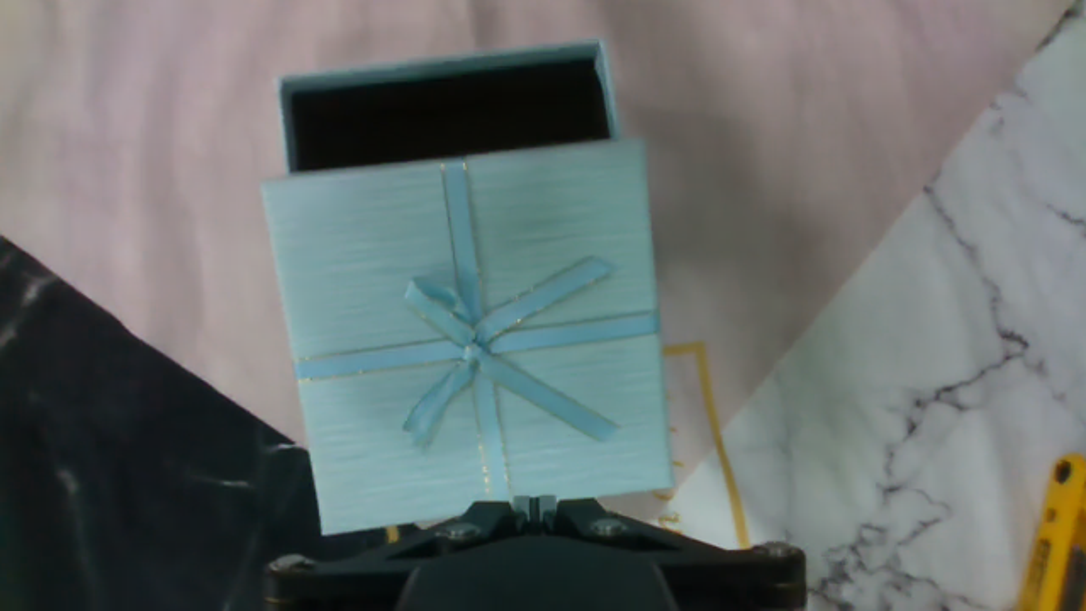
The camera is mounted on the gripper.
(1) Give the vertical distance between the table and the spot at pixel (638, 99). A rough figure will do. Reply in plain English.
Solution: Its height is 0 inches.
